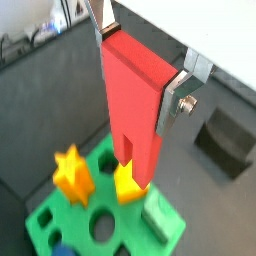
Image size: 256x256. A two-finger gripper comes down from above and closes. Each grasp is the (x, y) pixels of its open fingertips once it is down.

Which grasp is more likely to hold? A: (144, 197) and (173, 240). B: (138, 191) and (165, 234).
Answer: A

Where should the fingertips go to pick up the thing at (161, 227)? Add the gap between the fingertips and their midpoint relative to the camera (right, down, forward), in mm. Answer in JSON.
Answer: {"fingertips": [[147, 233], [164, 204]], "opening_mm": 52, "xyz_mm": [59, 126, 295]}

